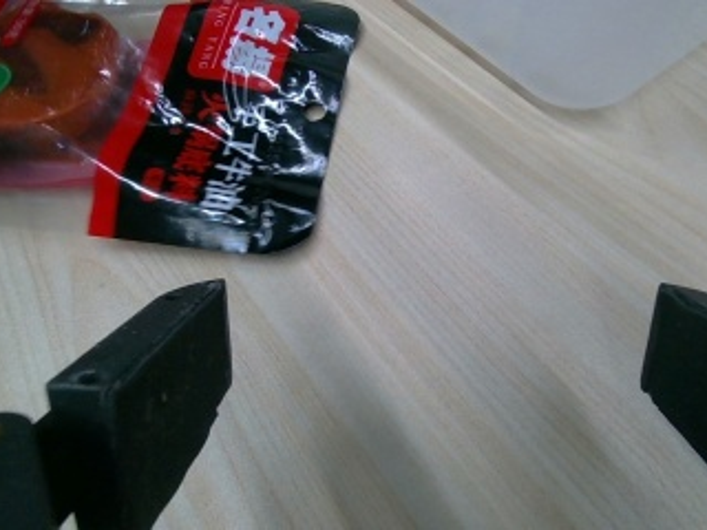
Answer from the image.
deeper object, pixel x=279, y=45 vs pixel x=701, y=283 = Pixel x=279, y=45.
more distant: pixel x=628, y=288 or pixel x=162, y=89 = Pixel x=162, y=89.
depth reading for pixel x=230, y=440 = 12.4 cm.
